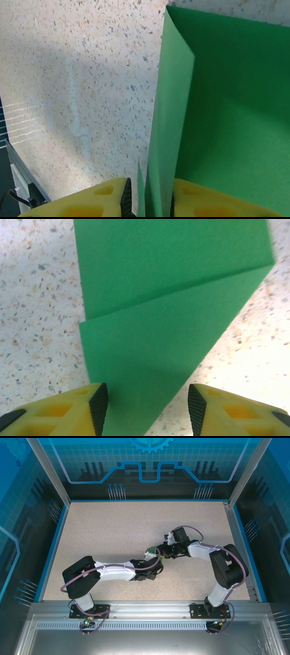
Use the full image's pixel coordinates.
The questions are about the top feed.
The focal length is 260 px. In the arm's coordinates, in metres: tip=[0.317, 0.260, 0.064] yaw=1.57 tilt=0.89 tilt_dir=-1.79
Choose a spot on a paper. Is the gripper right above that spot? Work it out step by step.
Paper: at (248, 132)
Where the gripper would land: (229, 145)
Gap right in the image ≈ 0.008 m
Gap up in the image ≈ 0.010 m
Image right, in the arm's axes = (cos(yaw), sin(yaw)) = (cos(1.57), sin(1.57)) = (0.001, 1.000)
Image up, in the arm's axes = (-sin(yaw), cos(yaw)) = (-1.000, 0.001)
Move = gap right * image right + gap up * image up = 0.008 * (0.001, 1.000) + 0.010 * (-1.000, 0.001) = (-0.010, 0.008) m
New position = tip + move = (0.317, 0.260) + (-0.010, 0.008) = (0.307, 0.268) m
Length of the move = sqrt((-0.010)^2 + 0.008^2) = 0.013 m
Lined up (within 0.02 m)? 0.013 < 0.02, so yes
